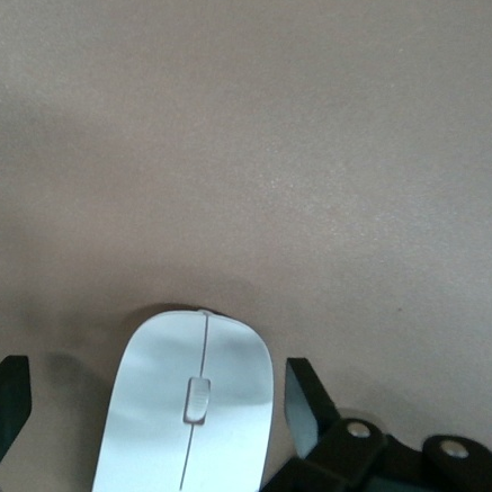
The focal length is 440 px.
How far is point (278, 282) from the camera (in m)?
0.160
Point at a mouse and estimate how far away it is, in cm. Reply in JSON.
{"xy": [188, 421], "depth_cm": 13.3}
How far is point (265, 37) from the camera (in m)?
0.150
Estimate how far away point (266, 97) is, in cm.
15.3
